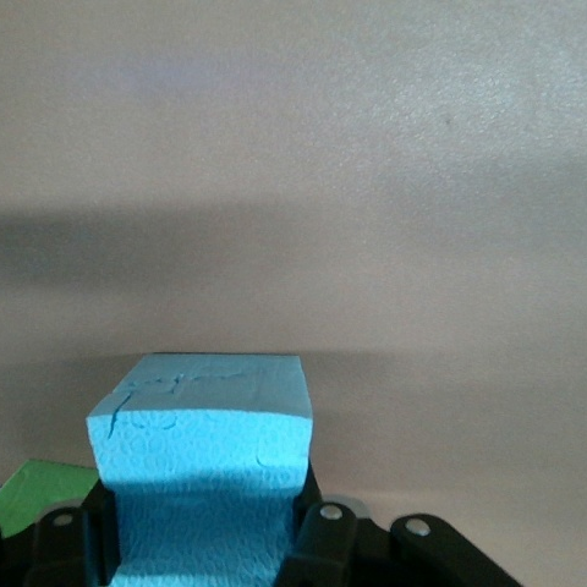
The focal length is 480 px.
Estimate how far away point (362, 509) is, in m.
0.18
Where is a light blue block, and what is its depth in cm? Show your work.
Position in the image: (199, 437)
Edge pixels: (99, 470), (306, 470)
Size in pixels = 306 − 99 = 207 px
True size ≈ 5.3 cm
Depth = focal length × true size ÷ size in pixels = 480 × 5.3 ÷ 207 = 12.3 cm
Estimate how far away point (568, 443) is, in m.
0.18
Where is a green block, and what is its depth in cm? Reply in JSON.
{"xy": [42, 483], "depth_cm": 18.7}
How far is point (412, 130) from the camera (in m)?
0.16
